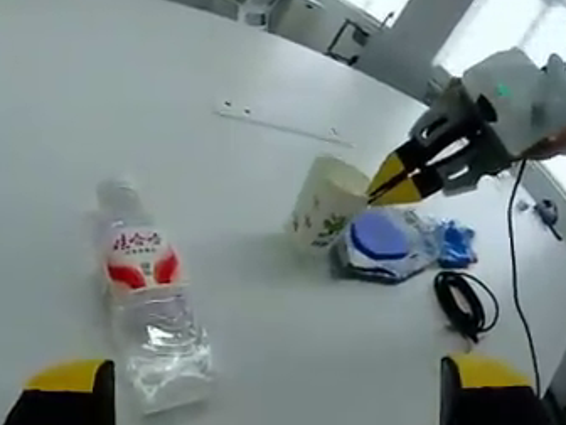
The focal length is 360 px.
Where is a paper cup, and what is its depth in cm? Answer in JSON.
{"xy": [332, 193], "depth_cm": 30.7}
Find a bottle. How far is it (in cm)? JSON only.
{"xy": [160, 341], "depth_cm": 19.3}
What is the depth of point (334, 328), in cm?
31.8
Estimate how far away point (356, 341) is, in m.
0.316
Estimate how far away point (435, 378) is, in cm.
32.6
